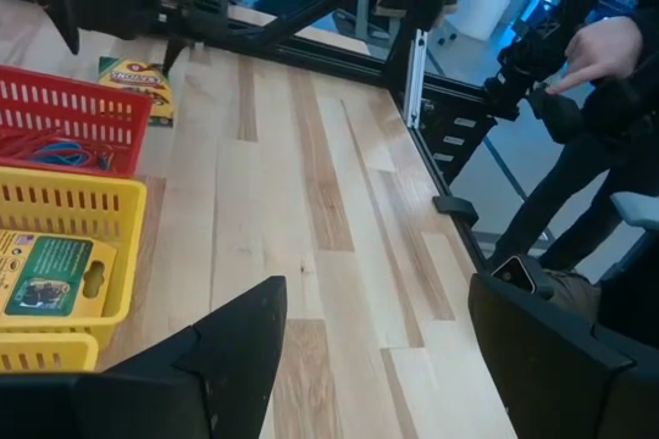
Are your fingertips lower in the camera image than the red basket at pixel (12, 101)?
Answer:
yes
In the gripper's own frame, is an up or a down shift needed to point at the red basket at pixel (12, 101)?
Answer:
up
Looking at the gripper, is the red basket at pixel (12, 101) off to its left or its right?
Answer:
left
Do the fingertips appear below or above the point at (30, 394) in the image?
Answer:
above
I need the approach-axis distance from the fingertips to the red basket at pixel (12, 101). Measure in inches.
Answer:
9.6 in
